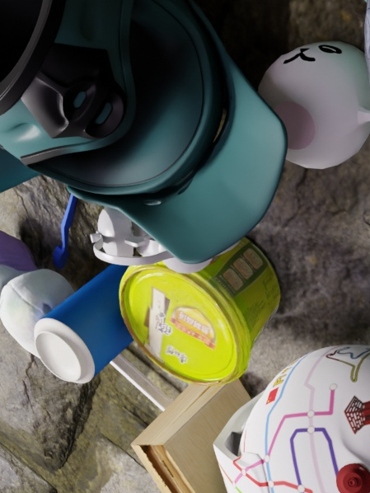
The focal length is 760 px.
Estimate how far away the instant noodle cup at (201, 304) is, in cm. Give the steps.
Edges: (118, 298), (281, 298)
True size ≈ 15.7 cm
Size in pixels = 281 - 118 = 163 px
Depth = focal length · true size / size in pixels = 760 · 15.7 / 163 = 73.2 cm
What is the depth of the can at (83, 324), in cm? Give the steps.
Edges: (35, 341), (126, 268)
True size ≈ 12.3 cm
Size in pixels = √((126 - 35)² + (341 - 268)²) = 117 px
Depth = focal length · true size / size in pixels = 760 · 12.3 / 117 = 79.9 cm
